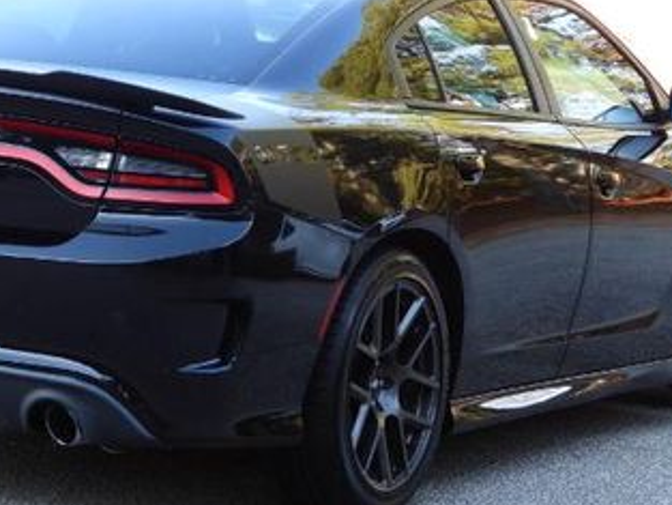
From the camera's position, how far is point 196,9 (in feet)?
22.1

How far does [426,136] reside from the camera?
6514mm

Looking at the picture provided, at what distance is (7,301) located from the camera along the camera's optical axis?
5.78m

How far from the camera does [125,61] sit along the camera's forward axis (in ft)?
21.4

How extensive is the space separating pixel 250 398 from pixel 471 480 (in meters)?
1.35

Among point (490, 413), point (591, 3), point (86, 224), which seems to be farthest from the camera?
point (591, 3)

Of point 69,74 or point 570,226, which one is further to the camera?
point 570,226

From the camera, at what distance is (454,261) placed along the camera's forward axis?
6.60m

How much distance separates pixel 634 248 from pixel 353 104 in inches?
59.1

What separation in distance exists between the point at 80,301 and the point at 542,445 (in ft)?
7.72

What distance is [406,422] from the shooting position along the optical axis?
6.48 metres

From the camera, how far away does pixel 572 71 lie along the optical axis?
25.0ft

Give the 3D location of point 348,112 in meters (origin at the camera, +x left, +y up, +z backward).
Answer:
(-0.03, 0.35, -6.32)

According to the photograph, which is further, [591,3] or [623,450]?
[591,3]

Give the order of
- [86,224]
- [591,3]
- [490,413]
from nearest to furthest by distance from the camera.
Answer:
1. [86,224]
2. [490,413]
3. [591,3]

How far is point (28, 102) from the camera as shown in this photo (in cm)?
581

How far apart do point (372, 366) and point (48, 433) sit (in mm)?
907

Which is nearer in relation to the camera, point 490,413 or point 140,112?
point 140,112

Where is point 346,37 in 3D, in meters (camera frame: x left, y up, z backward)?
(-0.03, 0.57, -6.60)

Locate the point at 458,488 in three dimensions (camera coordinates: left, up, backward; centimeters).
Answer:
(-34, -65, -695)

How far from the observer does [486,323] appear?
269 inches

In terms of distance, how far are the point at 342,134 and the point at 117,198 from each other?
697 mm

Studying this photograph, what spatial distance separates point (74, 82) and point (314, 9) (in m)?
1.03
